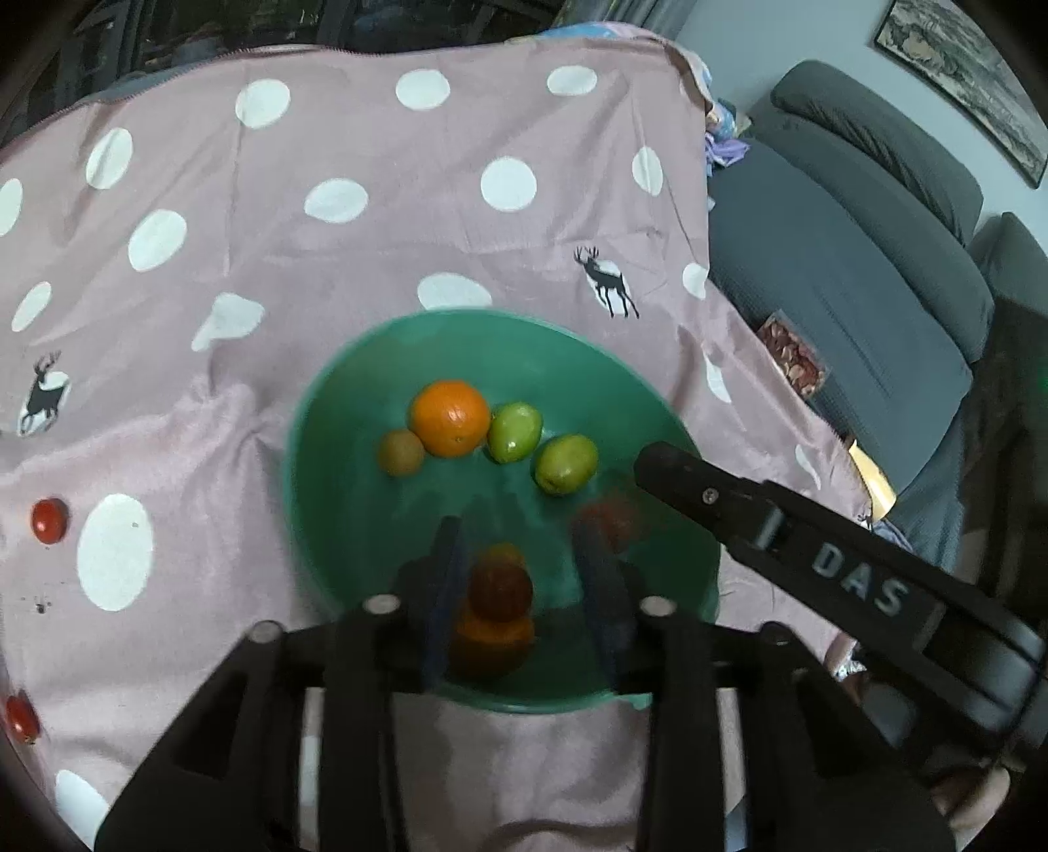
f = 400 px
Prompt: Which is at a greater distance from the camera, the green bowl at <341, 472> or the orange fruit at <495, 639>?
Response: the green bowl

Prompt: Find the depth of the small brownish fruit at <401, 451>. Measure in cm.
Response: ~21.3 centimetres

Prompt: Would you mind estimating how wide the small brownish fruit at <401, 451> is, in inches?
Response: ~1.1 inches

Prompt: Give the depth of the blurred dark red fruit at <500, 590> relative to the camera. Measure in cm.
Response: ~16.7 centimetres

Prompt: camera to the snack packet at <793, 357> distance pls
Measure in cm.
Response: ~46.4 centimetres

